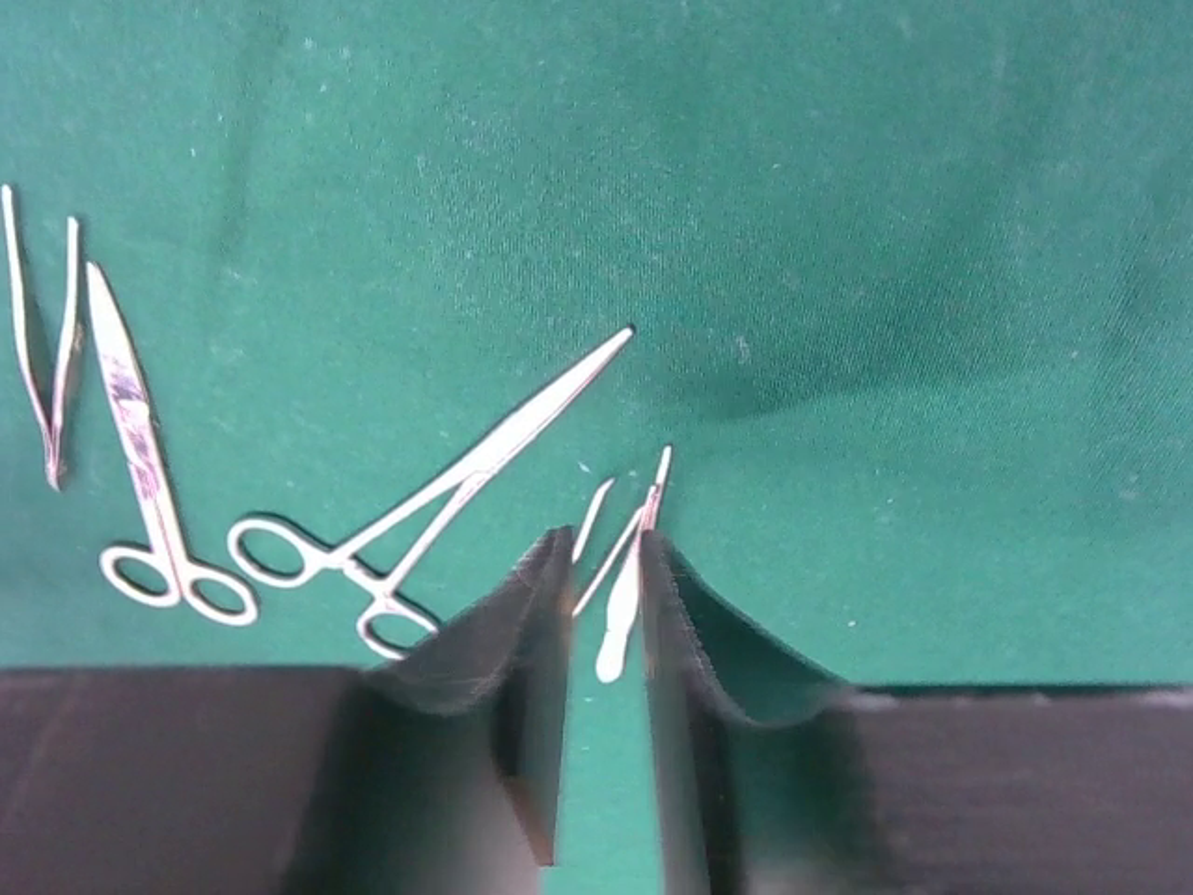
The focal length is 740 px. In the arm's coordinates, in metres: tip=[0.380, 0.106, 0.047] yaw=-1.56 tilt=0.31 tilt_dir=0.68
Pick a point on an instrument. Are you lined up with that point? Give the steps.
Instrument: pixel (168, 558)
Where the gripper would land: (634, 447)
Offset right in the picture ≈ -0.155 m
Offset up in the picture ≈ -0.066 m
Picture right, in the arm's axes = (cos(yaw), sin(yaw)) = (cos(-1.56), sin(-1.56)) = (0.011, -1.000)
Picture up, in the arm's axes = (-sin(yaw), cos(yaw)) = (1.000, 0.011)
Move = offset right × picture right + offset up × picture up = -0.155 × (0.011, -1.000) + (-0.066) × (1.000, 0.011) = (-0.068, 0.154) m
Goal = tip + move = (0.380, 0.106) + (-0.068, 0.154) = (0.312, 0.260) m
Distance to move = √((-0.068)² + 0.154²) = 0.168 m
Lined up (within 0.02 m)? 0.168 ≥ 0.02, so no
